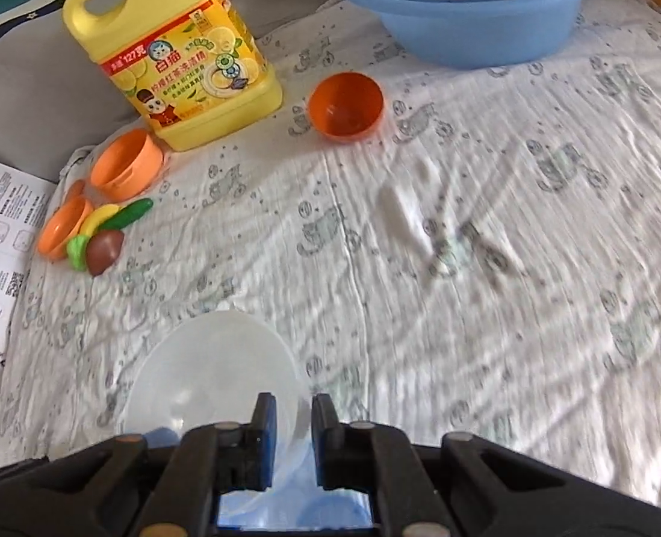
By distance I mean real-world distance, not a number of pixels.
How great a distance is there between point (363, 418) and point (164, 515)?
0.211 meters

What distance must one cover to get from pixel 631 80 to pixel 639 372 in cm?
26.3

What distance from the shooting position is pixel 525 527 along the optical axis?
53mm

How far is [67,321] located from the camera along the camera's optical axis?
417 millimetres

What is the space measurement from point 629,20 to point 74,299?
2.202 feet

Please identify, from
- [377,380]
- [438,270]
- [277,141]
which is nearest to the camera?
[377,380]

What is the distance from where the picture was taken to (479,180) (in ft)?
1.028

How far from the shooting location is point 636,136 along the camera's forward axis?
0.277 m

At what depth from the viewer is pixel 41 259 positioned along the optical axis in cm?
50.2

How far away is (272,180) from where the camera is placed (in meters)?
0.392

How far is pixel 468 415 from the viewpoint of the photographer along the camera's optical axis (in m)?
0.233

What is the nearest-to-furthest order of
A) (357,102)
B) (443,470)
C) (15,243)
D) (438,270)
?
(443,470) → (438,270) → (357,102) → (15,243)

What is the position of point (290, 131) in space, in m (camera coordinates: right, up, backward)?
(-0.037, 0.131, -0.413)

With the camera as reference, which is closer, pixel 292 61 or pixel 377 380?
pixel 377 380

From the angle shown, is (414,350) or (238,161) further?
(238,161)

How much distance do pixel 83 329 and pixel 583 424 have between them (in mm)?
433

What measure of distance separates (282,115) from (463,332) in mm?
293

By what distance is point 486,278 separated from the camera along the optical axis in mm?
273

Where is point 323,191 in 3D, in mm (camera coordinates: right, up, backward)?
(-5, 63, -364)

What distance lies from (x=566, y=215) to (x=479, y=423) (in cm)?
14.9

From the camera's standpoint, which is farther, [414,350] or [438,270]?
[438,270]

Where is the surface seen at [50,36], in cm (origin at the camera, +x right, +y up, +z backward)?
(-37.6, 33.2, -47.0)

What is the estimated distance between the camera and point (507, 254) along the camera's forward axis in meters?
0.274
